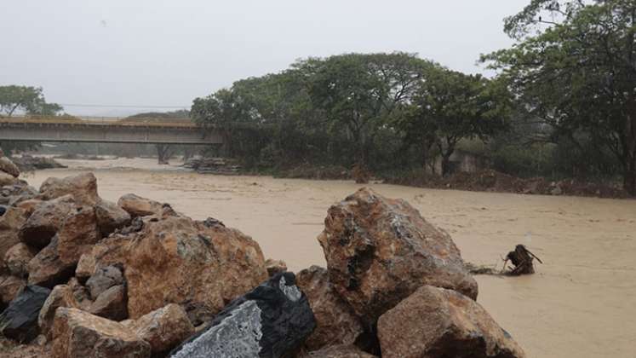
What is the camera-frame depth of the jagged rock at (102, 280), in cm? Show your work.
Edges: (86, 288), (121, 270)
Physical size across the line of sight ≈ 34.4 cm
Size in pixels = √((121 - 86)² + (288 - 270)²) = 39 px
Focal length ≈ 510 px
Depth = focal length × physical size / size in pixels = 510 × 34.4 / 39 = 449.8 cm
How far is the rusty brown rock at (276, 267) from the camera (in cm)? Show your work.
Edges: (265, 267), (287, 267)
Physical size across the line of sight ≈ 21.5 cm
Size in pixels = 287 - 265 = 22 px
Depth = focal length × physical size / size in pixels = 510 × 21.5 / 22 = 498.4 cm
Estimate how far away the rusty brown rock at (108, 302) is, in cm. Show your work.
Edges: (89, 308), (127, 308)
Physical size across the line of sight ≈ 30.5 cm
Size in pixels = 127 - 89 = 38 px
Depth = focal length × physical size / size in pixels = 510 × 30.5 / 38 = 409.3 cm
